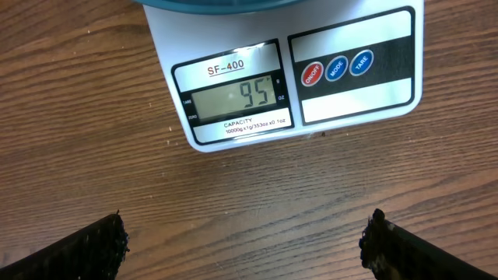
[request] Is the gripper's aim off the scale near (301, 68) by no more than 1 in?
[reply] No.
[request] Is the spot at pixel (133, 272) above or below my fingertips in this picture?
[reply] Below.
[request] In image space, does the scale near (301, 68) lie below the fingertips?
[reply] No.
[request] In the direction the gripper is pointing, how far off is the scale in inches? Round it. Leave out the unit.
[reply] 3
